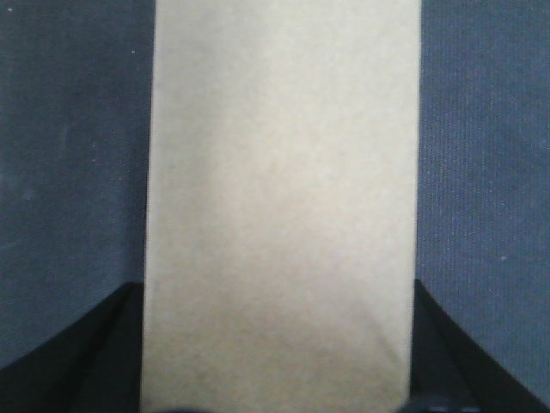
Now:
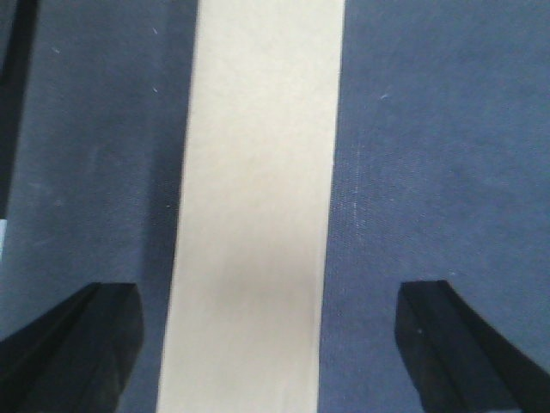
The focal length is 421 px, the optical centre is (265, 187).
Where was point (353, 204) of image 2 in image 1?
hidden
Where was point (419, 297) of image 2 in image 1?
on the gripper
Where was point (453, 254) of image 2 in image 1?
[502, 234]
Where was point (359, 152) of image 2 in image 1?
hidden
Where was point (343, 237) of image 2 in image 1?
hidden
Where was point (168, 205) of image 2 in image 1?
hidden
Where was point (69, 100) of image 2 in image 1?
[28, 70]
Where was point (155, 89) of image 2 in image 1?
[132, 51]
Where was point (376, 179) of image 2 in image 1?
hidden
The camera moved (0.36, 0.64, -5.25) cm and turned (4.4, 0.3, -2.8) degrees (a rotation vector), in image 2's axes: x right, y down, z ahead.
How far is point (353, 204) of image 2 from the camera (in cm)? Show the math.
Same point in image 1: hidden, so can't triangulate
Depth ≈ 30.5 cm
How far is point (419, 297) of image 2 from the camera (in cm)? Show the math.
Same point in image 1: it moves with the camera, so can't triangulate
Depth ≈ 10.0 cm
